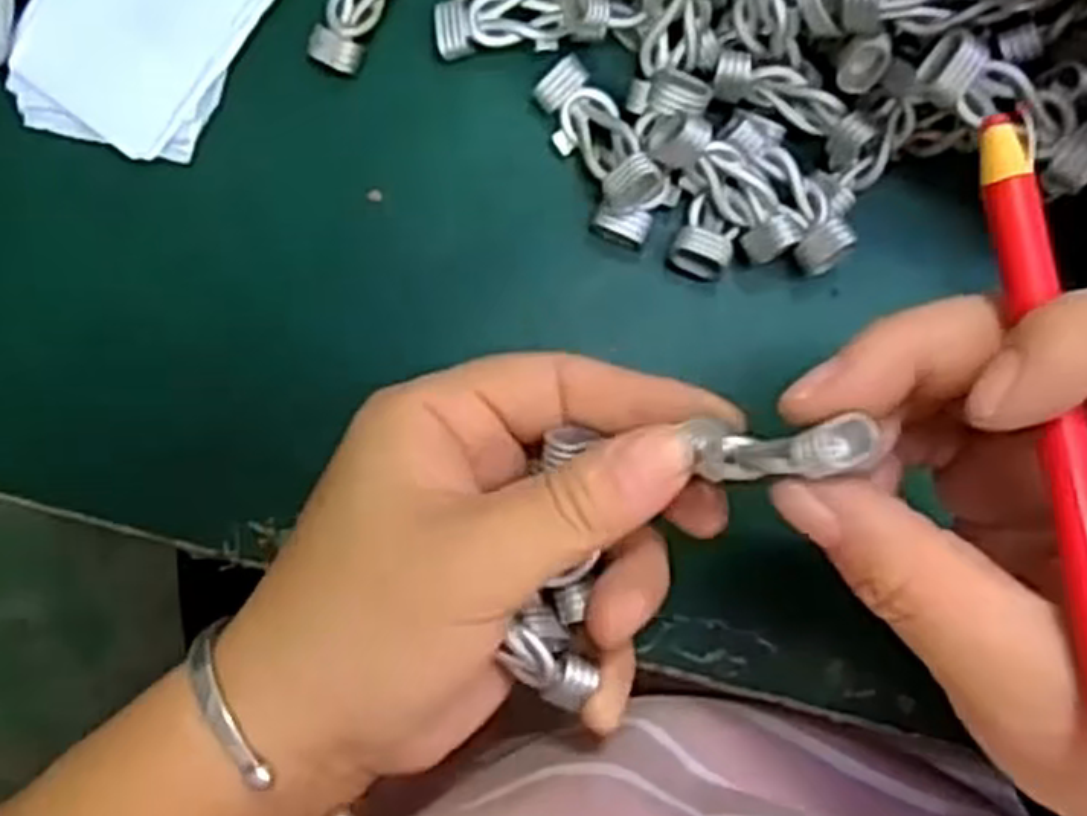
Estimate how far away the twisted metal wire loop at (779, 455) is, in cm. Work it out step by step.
Endpoints: (693, 461), (888, 444)
True size: about 3.9 cm
Apparent size = sqrt((888 - 693)^2 + (461 - 444)^2) = 196 px
Focal length: about 1120 px
Distance from the camera = focal length * true size / apparent size = 1120 * 3.9 / 196 = 22.3 cm
